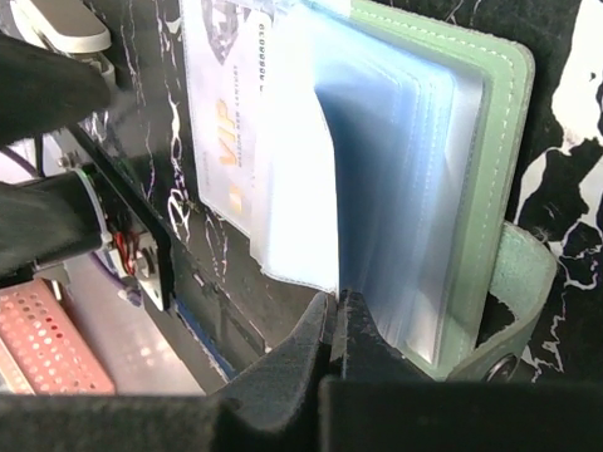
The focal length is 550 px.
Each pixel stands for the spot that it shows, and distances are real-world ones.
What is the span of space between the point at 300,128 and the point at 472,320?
0.261ft

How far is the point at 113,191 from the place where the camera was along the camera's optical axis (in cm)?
40.8

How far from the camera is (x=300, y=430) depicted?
5.1cm

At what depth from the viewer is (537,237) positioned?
12.3 cm

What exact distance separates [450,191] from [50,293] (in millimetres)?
808

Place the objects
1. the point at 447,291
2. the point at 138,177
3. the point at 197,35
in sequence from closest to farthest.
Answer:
the point at 447,291
the point at 197,35
the point at 138,177

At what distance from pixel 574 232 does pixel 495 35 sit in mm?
47

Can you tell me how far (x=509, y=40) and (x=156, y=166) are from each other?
0.822 feet

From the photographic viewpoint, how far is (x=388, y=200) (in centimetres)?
15.1

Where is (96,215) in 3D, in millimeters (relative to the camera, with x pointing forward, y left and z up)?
(413, 147, 7)

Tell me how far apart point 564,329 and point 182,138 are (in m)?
0.211

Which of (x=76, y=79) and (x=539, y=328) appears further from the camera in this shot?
(x=76, y=79)

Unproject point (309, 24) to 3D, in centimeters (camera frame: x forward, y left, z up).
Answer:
(15.7, -0.3, 5.7)

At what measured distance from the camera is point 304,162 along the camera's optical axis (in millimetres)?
178

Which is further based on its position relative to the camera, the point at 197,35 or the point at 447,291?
the point at 197,35

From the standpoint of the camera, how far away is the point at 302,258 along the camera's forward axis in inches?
7.68

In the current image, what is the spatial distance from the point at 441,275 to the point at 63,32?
10.15 inches

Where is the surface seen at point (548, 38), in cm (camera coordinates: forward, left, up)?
(10.7, -5.1, 3.9)

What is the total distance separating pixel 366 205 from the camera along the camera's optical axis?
0.160 metres

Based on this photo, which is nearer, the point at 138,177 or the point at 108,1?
the point at 108,1

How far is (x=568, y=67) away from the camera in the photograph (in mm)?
105

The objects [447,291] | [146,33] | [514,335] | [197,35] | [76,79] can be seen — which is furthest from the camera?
[146,33]

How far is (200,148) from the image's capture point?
0.235m
